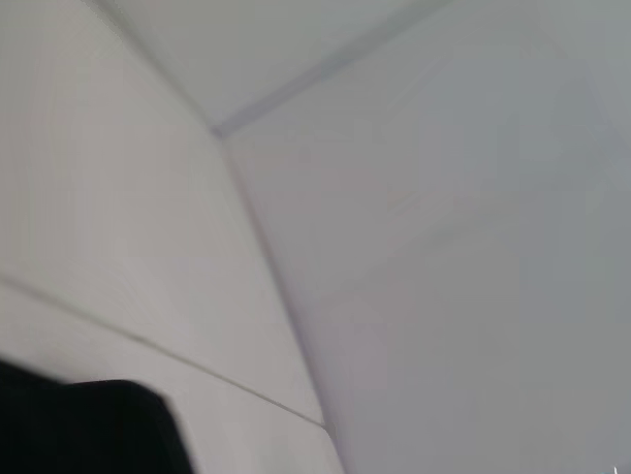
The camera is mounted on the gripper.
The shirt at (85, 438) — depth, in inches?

~15.0 inches

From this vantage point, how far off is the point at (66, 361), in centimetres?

~40.3 centimetres

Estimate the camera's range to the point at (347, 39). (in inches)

~41.7 inches

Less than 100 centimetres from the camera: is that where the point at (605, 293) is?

Yep

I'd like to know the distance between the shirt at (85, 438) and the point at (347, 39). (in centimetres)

~83.7 centimetres

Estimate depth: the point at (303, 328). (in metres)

~0.945 metres

